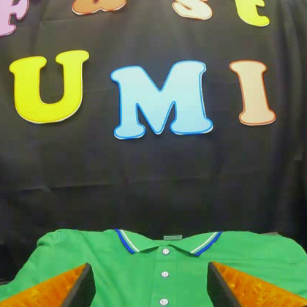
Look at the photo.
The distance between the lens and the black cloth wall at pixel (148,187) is 87.4 cm.
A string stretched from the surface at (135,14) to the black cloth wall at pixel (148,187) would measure 79.9 cm.
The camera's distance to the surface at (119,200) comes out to 87.8 cm.
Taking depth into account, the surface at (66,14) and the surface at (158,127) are 69.0 cm apart.
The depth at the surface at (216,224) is 88.4 cm.
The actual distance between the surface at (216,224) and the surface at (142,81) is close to 68.9 cm.
